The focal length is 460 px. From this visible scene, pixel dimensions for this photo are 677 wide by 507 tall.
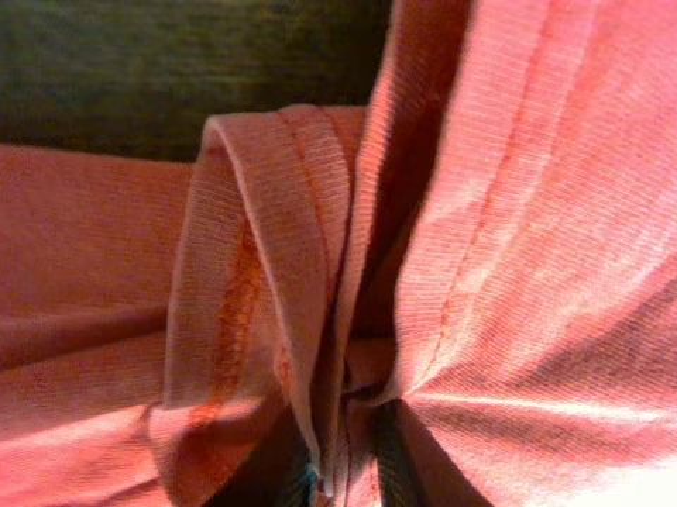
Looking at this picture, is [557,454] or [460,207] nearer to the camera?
[460,207]

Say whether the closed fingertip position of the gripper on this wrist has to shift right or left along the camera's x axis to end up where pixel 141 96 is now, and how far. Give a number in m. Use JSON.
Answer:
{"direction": "left", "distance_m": 0.030}

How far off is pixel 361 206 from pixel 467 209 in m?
0.017

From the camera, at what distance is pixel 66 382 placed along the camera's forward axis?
0.074m

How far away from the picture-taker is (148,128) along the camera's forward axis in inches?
2.71

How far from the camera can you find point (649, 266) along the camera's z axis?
83 millimetres

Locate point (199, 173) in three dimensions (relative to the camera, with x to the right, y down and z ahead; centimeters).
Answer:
(-2.0, -1.2, 6.7)

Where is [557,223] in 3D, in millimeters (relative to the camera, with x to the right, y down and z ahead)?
(38, -5, 78)

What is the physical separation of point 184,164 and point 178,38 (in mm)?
17

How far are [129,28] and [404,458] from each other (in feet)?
0.236

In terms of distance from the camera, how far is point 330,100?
7.1 cm

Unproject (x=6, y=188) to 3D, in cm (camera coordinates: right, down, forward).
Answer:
(-4.6, -0.9, 6.3)

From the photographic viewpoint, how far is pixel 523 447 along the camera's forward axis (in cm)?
10.2

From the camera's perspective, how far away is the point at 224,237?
0.070 meters

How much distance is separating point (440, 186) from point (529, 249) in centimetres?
2.2

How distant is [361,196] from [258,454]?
41 millimetres

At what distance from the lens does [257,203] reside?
0.216ft

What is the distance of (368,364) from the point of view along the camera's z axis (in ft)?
0.274

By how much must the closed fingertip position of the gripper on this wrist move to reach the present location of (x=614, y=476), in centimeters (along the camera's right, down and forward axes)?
(6.7, 2.1, 1.6)

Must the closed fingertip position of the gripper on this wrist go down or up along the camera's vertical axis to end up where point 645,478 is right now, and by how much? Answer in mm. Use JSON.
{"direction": "down", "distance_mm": 21}

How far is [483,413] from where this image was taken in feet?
0.305

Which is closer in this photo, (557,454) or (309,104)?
(309,104)

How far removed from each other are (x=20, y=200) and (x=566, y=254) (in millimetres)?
86

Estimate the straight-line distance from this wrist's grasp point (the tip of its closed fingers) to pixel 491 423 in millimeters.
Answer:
31

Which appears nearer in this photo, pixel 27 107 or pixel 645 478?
pixel 27 107
